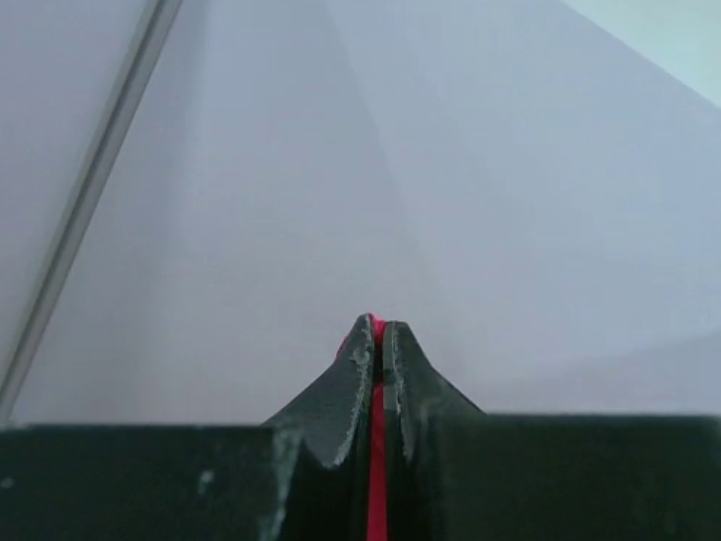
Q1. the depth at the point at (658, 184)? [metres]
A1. 0.781 metres

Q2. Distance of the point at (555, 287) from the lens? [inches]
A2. 33.2 inches

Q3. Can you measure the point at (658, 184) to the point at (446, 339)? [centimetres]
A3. 37.8 centimetres

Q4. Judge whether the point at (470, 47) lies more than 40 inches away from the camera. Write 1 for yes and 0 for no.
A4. 0

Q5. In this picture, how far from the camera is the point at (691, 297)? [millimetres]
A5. 842 millimetres

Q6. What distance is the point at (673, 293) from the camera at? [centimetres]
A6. 84.0 centimetres

